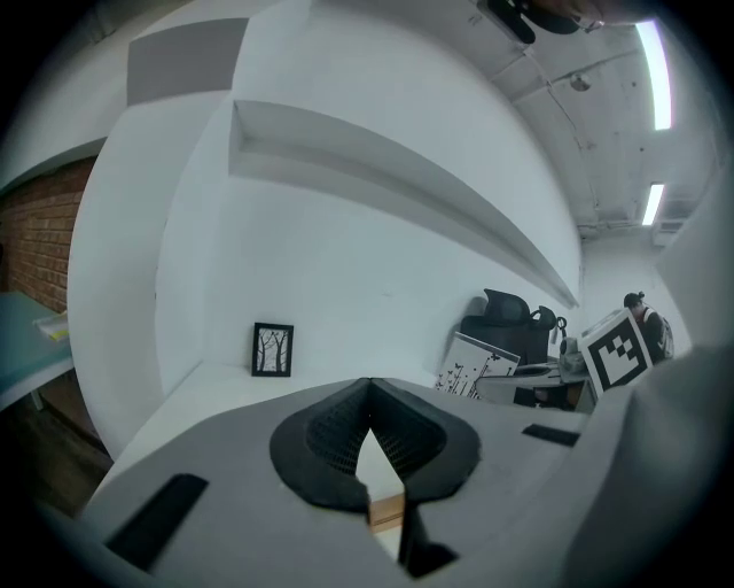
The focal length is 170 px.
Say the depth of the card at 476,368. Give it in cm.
Estimated at 19.2cm.
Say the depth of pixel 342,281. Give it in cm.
Estimated at 53.4cm.
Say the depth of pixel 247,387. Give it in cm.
Estimated at 34.8cm.
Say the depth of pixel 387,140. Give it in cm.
Estimated at 39.6cm.
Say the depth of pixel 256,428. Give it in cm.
Estimated at 4.6cm.
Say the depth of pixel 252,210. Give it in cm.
Estimated at 41.6cm.
